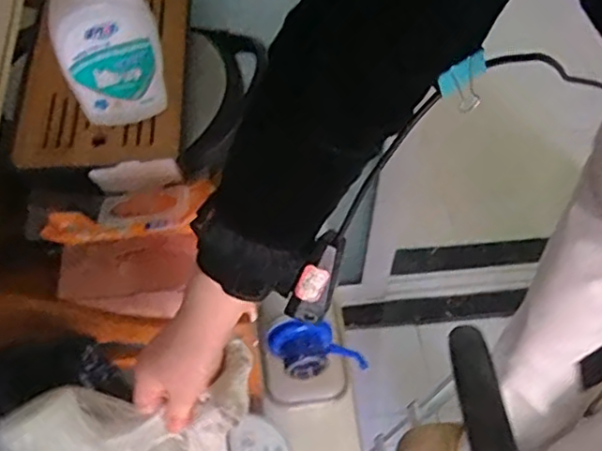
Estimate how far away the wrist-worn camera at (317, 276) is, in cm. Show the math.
Edge pixels: (333, 230), (302, 323)
Real size ≈ 7.4 cm
Apparent size = √((333 − 302)² + (323 − 230)²) = 98 px
Focal length ≈ 620 px
Distance from the camera = focal length × real size ÷ apparent size = 620 × 7.4 ÷ 98 = 46.8 cm
